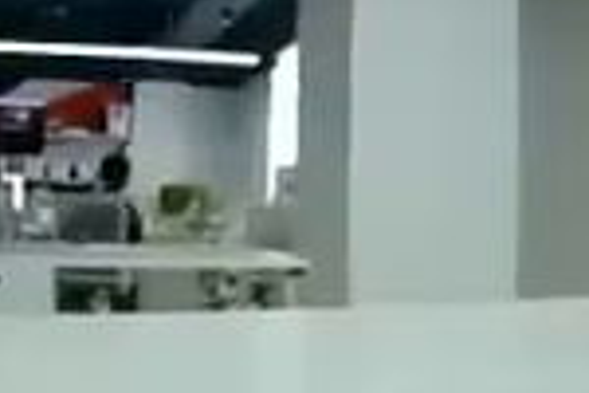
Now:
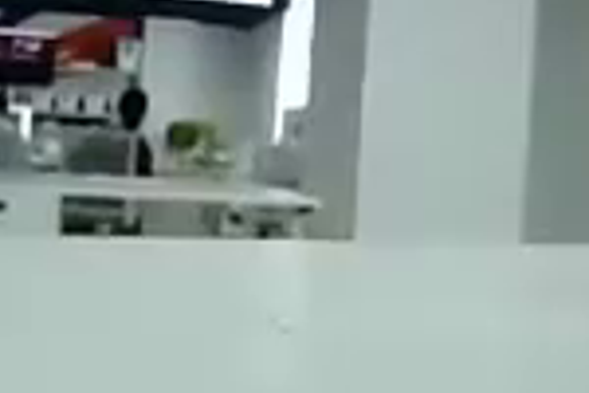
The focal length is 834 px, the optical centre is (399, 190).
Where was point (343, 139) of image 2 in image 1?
[332, 197]
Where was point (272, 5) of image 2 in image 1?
[259, 64]
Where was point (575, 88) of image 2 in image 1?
[562, 134]
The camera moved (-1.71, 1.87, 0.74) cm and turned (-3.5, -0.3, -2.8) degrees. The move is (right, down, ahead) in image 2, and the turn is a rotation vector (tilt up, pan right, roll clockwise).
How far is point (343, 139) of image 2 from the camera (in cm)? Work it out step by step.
Same point in image 1: (332, 197)
Lens distortion: small
With the camera's turn undone = (332, 197) rotated by (3.5, 0.3, 2.8) degrees = (337, 143)
Disparity in x = 337 − 343 = -6 px, too small to triangulate
Depth by eye ≈ 323.9 cm
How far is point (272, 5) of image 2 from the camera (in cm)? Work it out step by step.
Same point in image 1: (259, 64)
Lens distortion: small
With the camera's turn undone = (259, 64) rotated by (3.5, 0.3, 2.8) degrees = (270, 5)
Disparity in x = 270 − 272 = -2 px, too small to triangulate
Depth by eye ≈ 539.2 cm
